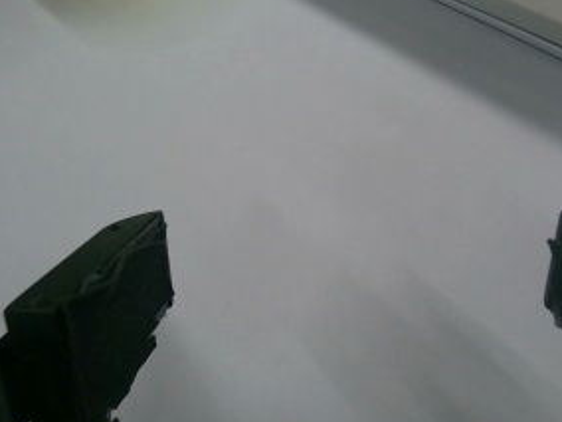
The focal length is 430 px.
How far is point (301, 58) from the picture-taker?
204 millimetres

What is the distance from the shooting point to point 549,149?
15.5 centimetres

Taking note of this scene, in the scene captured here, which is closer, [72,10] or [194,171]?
[194,171]

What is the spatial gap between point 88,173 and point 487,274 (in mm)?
162

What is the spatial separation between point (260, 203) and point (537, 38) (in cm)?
14.0

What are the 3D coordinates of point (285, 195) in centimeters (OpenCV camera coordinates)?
(0.2, -0.6, 16.5)

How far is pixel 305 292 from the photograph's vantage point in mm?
144

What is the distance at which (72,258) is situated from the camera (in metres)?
0.08

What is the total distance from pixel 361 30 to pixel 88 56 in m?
0.14

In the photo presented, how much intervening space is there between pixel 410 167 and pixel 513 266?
5.1cm

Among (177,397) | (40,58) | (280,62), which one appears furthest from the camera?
(40,58)

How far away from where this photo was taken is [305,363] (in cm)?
13.2

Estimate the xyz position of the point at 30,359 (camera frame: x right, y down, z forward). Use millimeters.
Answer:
(-35, 21, 64)

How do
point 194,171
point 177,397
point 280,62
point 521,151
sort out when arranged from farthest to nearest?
point 280,62, point 194,171, point 521,151, point 177,397

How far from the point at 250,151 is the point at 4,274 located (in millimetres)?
103

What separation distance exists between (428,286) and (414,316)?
11 mm

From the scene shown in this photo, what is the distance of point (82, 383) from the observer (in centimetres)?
6.5

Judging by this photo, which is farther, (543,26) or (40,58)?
(40,58)

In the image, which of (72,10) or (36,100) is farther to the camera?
(72,10)

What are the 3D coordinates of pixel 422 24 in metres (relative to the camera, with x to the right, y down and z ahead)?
(0.069, -0.090, 0.202)

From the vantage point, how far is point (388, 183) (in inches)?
6.29

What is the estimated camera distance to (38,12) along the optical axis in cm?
25.9

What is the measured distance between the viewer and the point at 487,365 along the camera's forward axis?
0.12 m
